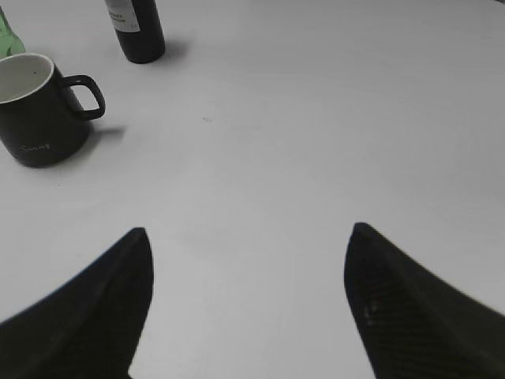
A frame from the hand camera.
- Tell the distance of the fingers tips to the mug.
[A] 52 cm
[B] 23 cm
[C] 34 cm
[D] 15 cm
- C
